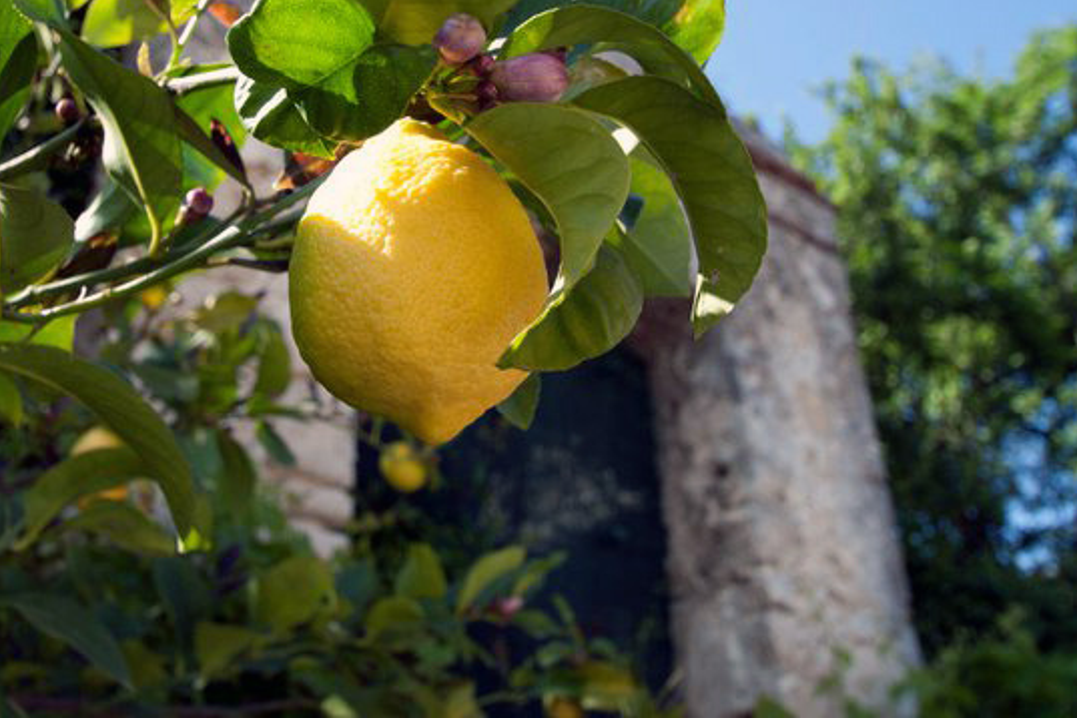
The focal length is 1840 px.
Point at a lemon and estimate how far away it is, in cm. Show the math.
Location: (416, 281)
Endpoints: (408, 121), (420, 438)
Size in pixels = sqrt((420 - 408)^2 + (438 - 121)^2) = 317 px
Physical size ≈ 7.7 cm
Distance from the camera = focal length * physical size / size in pixels = 1840 * 7.7 / 317 = 44.7 cm
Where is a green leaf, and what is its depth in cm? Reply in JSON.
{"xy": [107, 410], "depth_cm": 51.1}
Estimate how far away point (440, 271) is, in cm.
44.6
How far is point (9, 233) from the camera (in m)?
0.49
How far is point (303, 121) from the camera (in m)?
0.46
